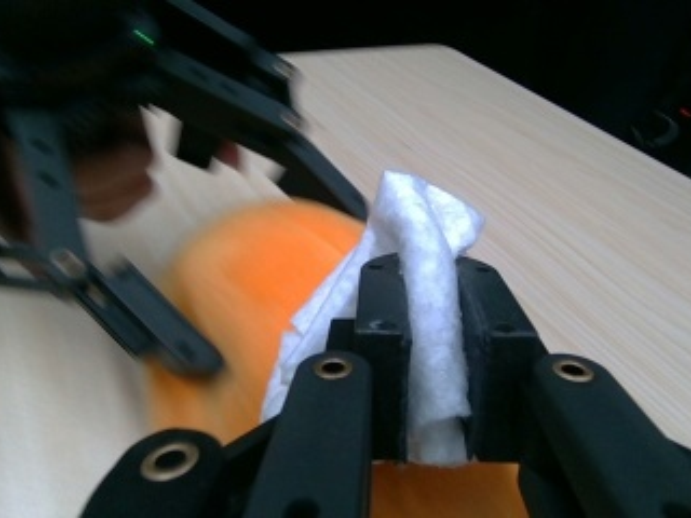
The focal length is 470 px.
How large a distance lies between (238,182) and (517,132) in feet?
0.981

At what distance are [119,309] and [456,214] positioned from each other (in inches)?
3.58

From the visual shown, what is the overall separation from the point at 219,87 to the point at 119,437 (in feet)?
0.483

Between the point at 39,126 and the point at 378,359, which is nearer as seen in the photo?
the point at 378,359

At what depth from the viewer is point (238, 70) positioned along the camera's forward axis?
0.568 feet

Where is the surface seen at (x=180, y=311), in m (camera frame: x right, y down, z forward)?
(-0.044, 0.014, 0.129)

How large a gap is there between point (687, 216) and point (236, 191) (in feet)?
1.271

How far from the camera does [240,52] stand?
0.552 ft

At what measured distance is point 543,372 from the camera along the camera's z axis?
6.5cm

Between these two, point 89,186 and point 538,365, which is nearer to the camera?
point 538,365

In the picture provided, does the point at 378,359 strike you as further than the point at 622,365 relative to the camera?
No

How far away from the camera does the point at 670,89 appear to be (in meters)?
1.502

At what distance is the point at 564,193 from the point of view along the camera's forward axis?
0.400 meters

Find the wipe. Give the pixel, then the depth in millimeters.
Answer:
(422, 232), 95 millimeters

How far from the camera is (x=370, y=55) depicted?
0.600 metres

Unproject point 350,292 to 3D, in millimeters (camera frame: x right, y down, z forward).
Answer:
(1, 7, 99)

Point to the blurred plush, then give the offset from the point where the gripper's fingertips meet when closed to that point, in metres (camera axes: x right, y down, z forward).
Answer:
(245, 281), offset (-0.041, -0.001, 0.007)

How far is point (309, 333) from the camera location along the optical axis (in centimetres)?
9.7

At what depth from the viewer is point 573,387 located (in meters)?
0.061
